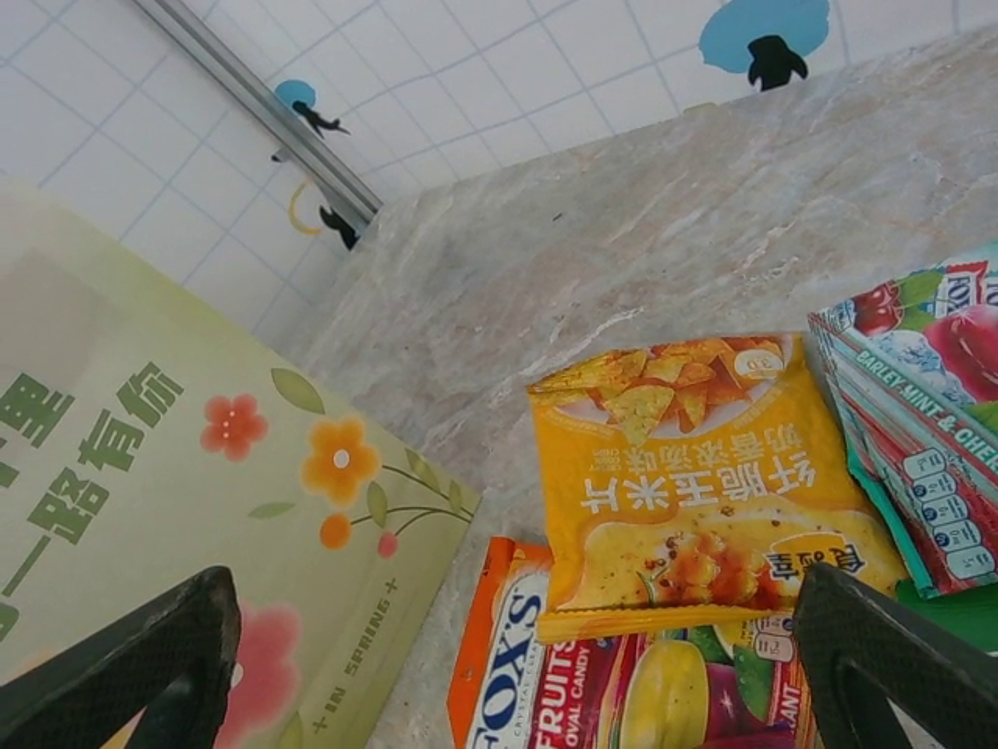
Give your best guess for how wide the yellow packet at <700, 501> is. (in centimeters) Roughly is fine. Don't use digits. twelve centimetres
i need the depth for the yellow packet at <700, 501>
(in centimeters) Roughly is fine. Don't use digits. twenty-three centimetres
